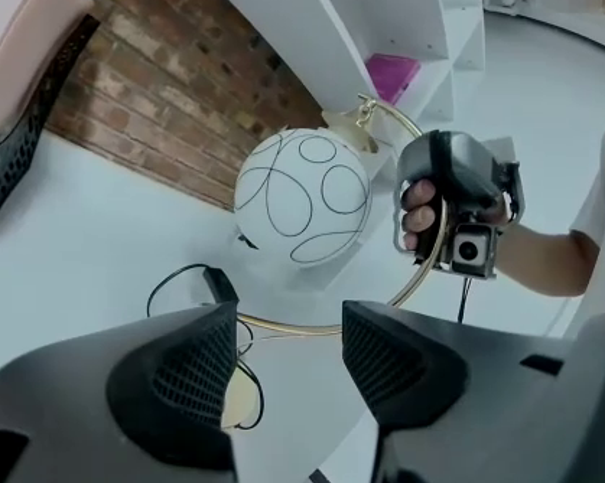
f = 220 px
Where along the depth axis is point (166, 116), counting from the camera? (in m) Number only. 0.410
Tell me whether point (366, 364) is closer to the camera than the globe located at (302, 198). yes
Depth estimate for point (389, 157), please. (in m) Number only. 0.528
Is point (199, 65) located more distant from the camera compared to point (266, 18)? yes
